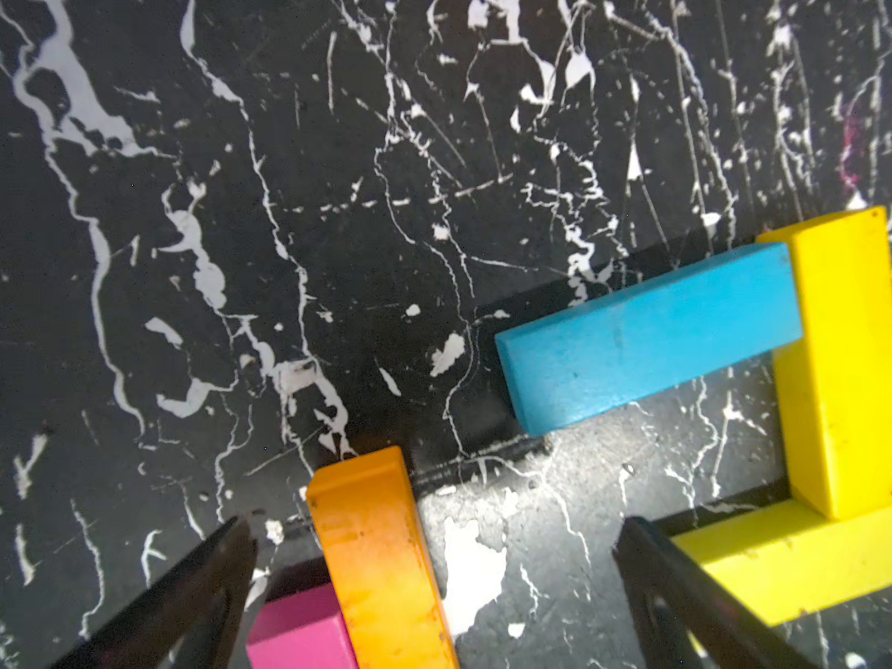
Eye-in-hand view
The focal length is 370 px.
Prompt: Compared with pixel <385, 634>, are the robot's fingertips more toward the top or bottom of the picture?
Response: top

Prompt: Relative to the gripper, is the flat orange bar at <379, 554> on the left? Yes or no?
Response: yes

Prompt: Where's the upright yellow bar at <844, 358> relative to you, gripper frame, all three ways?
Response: right: 123 mm / up: 29 mm / forward: 35 mm

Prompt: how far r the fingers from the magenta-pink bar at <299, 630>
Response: 57 mm

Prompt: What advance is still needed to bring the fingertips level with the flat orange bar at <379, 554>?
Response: 8 mm

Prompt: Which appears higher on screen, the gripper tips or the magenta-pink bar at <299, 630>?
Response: the gripper tips

